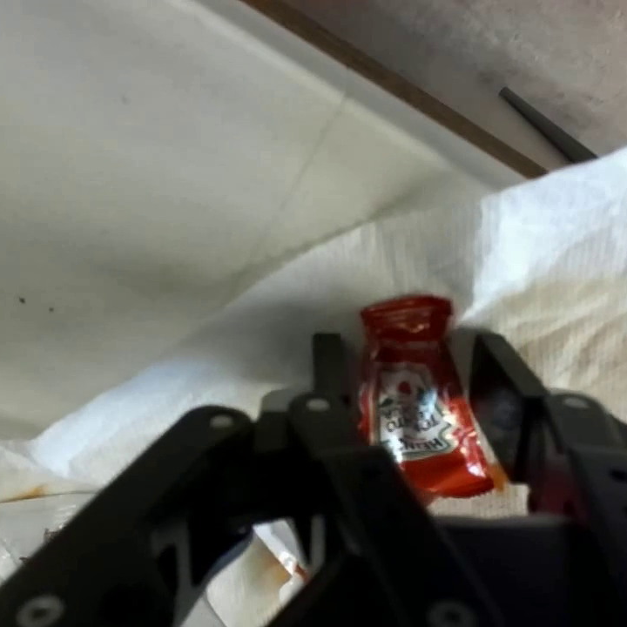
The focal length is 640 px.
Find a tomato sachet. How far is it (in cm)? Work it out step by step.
Location: (411, 410)
Opposite edges: (385, 300), (444, 496)
Span in the image = sqrt((444 - 385)^2 + (496 - 300)^2) = 205 px
Physical span ≈ 5.6 cm
Depth = focal length * physical span / span in the image = 640 * 5.6 / 205 = 17.5 cm
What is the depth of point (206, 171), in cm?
15.1
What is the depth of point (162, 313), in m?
0.171
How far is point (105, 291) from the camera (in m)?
0.169
